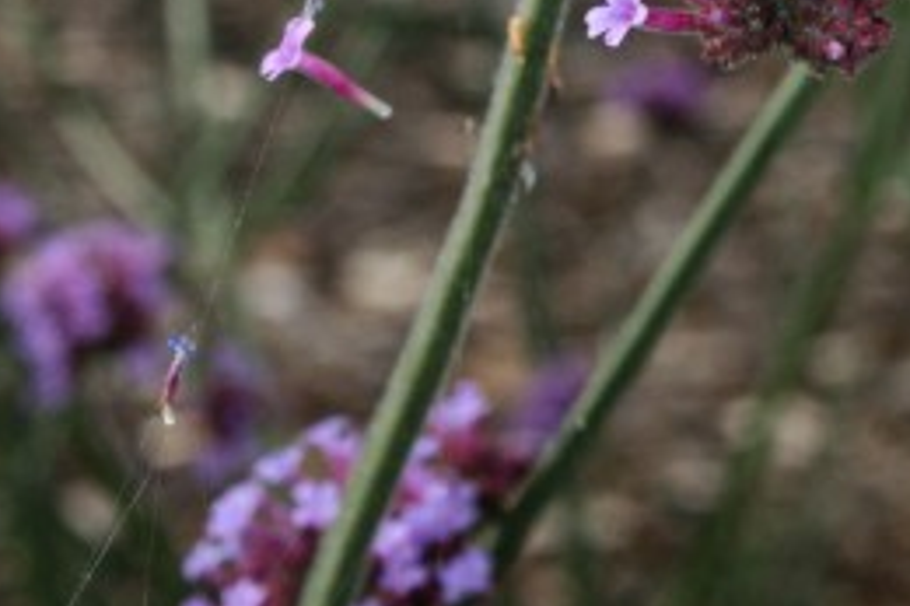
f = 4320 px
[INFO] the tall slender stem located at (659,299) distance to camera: 32.8 cm
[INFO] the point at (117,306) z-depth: 48.0 cm
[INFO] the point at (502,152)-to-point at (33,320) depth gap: 17.2 cm
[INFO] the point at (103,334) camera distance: 47.4 cm
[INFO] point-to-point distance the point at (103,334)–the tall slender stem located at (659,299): 15.9 cm
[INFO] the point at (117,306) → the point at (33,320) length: 0.9 cm
